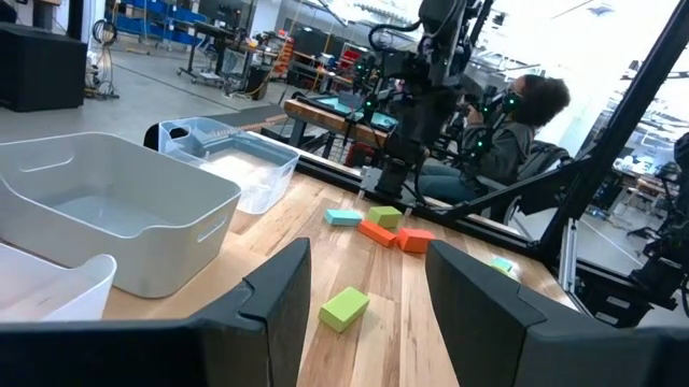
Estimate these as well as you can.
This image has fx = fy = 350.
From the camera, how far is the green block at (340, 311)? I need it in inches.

14 in.

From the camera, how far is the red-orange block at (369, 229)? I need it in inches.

23 in.

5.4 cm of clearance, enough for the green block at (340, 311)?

Yes.

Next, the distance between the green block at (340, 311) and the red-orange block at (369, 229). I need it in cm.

They're about 24 cm apart.

